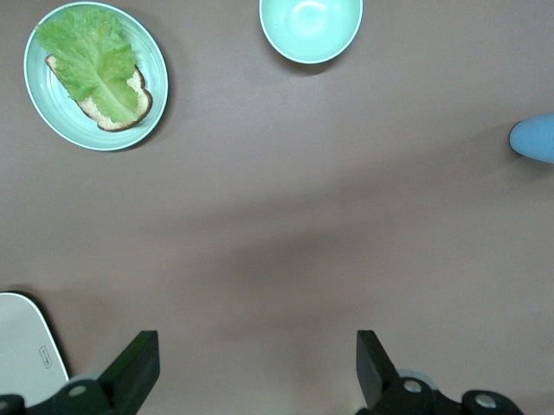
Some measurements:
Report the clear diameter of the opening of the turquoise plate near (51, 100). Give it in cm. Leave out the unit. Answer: 19.1
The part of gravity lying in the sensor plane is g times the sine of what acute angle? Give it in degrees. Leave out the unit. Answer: 12
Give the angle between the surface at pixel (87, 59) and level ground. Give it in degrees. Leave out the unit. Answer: 3
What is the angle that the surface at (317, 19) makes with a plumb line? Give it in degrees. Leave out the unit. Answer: 85
